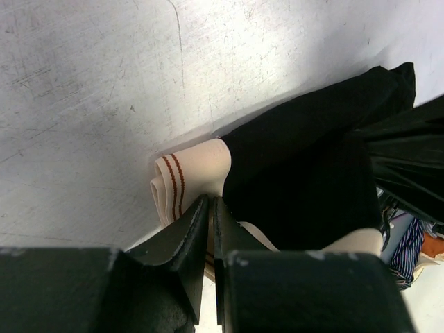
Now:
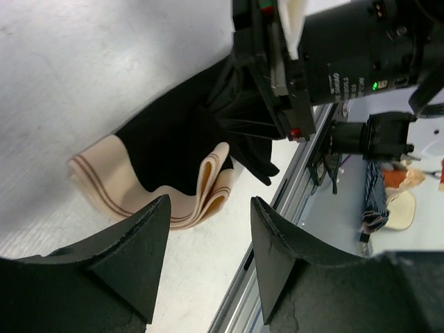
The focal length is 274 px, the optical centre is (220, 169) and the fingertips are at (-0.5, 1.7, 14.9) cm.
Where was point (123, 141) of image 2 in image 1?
[229, 150]
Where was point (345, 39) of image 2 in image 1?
out of view
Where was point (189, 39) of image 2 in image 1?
[337, 39]
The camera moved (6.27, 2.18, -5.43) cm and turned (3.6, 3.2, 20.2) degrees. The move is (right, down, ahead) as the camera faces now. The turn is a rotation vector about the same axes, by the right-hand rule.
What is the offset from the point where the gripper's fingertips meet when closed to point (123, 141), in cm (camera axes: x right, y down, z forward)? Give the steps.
Match in image 1: (229, 150)
Lens distortion: small
Without the rotation = (229, 150) rotated by (-3.6, -3.2, -20.2) degrees = (210, 168)
Parallax in x = 210 - 123 = 87 px
Pixels from centre = 210 - 220 = -10 px
Depth = (focal length * move right - pixels from centre * move ahead) / parallax = (274 * 6.27 - (-10) * (-5.43)) / 87 = (1717.98 - 54.3) / 87 = 1663.68 / 87 = 19.1 cm
Right of the camera = (x - centre x) * depth / focal length = (123 - 220) * 19.1 / 274 = -6.8 cm
Down from the camera = (y - centre y) * depth / focal length = (141 - 169) * 19.1 / 274 = -2.0 cm
From the fingertips = (right, down, depth) - fingertips = (-6.8, -2.0, 19.1) - (-0.5, 1.7, 14.9) = (-6.3, -3.7, 4.2) cm
Between the fingers? no
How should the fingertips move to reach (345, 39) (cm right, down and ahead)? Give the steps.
Match in image 1: out of view, so can't triangulate
Estimated depth ≈ 14.7 cm
Right of the camera ≈ 6.8 cm
Down from the camera ≈ -7.1 cm
From the fingertips = (right, down, depth) - fingertips = (6.8, -7.1, 14.7) - (-0.5, 1.7, 14.9) = (7.3, -8.8, -0.2) cm
Between the fingers? no
